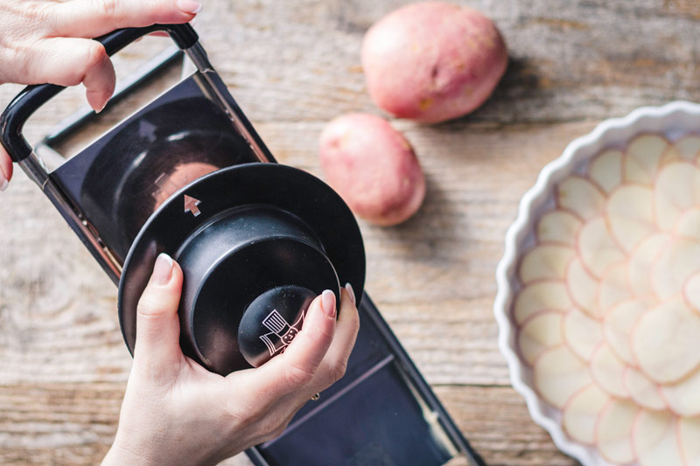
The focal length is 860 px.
(1) Between the black plastic rim and the sliced potato at [630, 214], which is nearer the lens?
Solution: the black plastic rim
(2) need width of the red potato at [372, 168]
(in m)
Solution: ~0.053 meters
(3) I need to know which is nearer the camera, the round black knob at [247, 282] or the red potato at [372, 168].
Solution: the round black knob
(4) Looking at the picture, what's the actual width of the black plastic rim (m)?
Solution: ~0.099 meters
(5) To grasp the round black knob at [247, 282], what opening width is needed (m)?
Solution: ~0.075 meters
